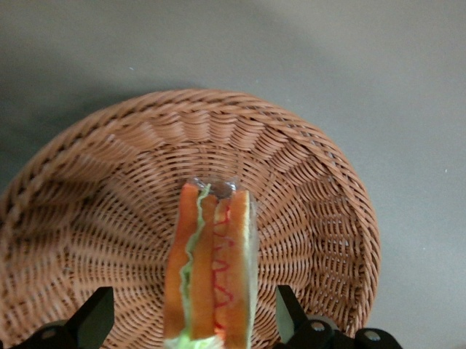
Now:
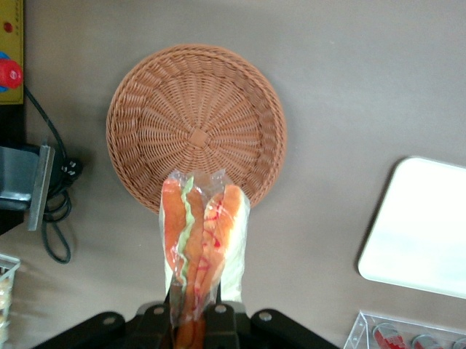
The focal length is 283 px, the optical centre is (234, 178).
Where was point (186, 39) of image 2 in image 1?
[238, 81]
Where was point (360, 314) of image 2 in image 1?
out of view
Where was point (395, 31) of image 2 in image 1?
out of view
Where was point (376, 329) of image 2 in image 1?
out of view
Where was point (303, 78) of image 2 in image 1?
[396, 209]
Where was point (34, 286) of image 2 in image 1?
out of view
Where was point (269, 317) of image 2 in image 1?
on the gripper
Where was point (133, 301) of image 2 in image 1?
out of view
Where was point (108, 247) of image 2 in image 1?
out of view
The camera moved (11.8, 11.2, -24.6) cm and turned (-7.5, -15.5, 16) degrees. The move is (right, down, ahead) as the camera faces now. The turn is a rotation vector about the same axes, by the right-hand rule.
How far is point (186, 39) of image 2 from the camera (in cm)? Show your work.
In image 1: (238, 81)
Lens distortion: small
With the camera's turn undone = (238, 81) rotated by (7.5, 15.5, -16) degrees = (283, 26)
Parallax in x = 283 - 186 = 97 px
Pixels from centre = 283 - 234 = 49 px
Depth = (focal length * move right - pixels from centre * move ahead) / parallax = (283 * 11.8 - 49 * (-24.6)) / 97 = (3339.4 - (-1205.4)) / 97 = 4544.8 / 97 = 46.9 cm
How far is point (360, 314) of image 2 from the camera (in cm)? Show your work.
In image 1: out of view, so can't triangulate
Depth ~ 61.3 cm
